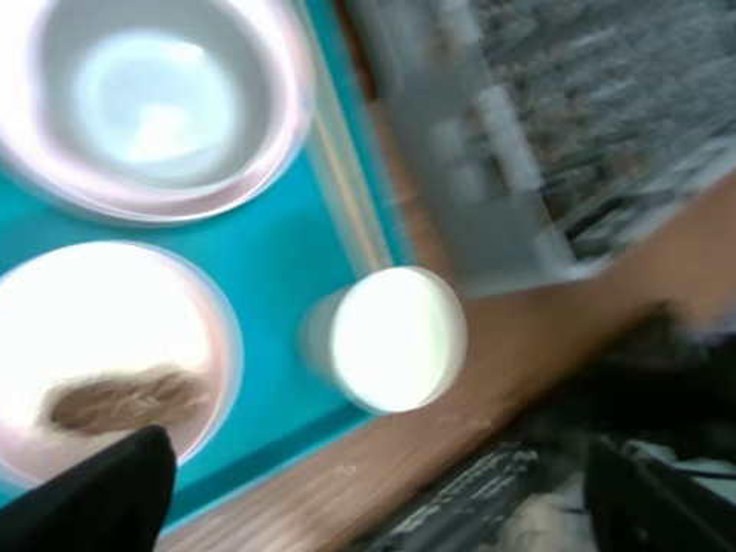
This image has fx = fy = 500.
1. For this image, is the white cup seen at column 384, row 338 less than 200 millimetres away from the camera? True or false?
False
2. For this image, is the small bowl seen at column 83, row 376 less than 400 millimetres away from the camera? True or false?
True
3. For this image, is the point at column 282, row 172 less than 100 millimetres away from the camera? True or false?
False
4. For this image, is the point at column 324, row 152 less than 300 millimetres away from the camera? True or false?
False
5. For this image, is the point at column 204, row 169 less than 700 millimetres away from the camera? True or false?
True
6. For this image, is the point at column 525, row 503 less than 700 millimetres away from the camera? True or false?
True
